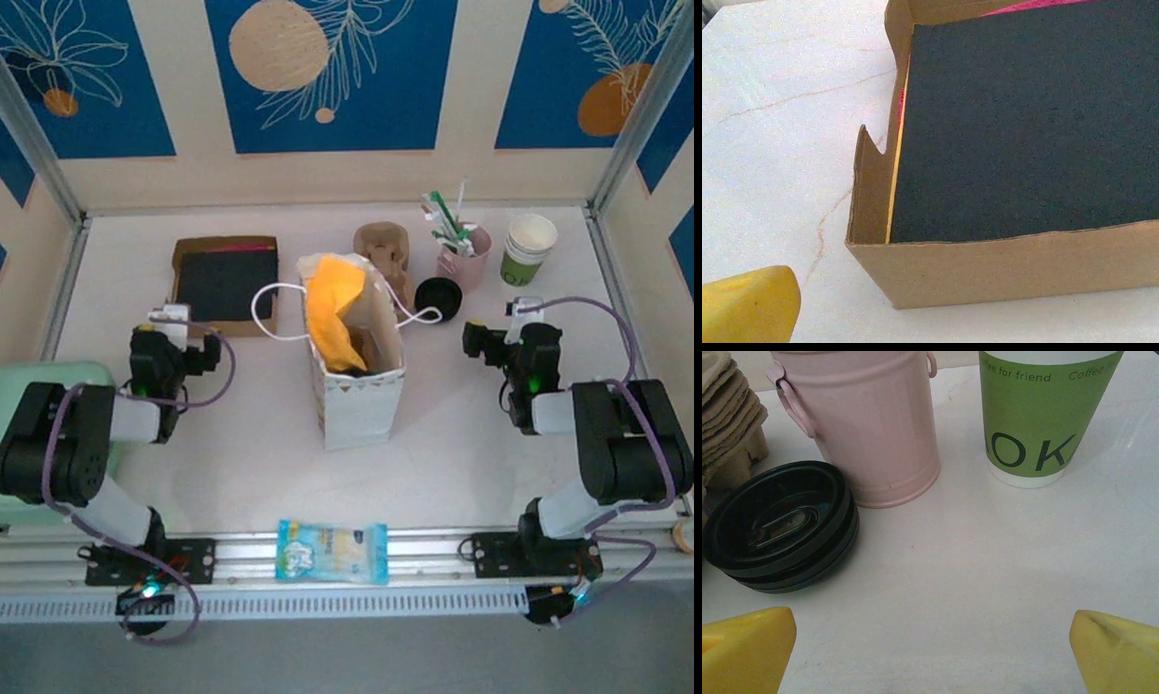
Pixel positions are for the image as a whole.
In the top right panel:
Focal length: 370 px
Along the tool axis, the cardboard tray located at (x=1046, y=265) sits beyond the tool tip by 3 centimetres.
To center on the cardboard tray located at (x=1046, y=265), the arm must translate right.
